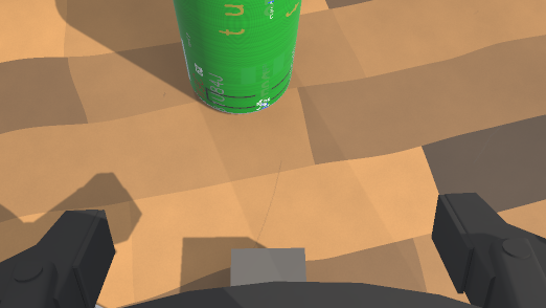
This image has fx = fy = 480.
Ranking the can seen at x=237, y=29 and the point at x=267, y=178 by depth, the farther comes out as the point at x=267, y=178.
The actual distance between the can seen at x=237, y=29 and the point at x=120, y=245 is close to 0.132m.
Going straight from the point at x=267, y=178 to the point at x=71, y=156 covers 0.115m.
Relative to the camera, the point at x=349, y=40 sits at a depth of 0.328m.
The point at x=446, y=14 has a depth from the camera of 0.341m.
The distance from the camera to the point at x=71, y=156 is 0.284m.
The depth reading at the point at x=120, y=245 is 0.263m.
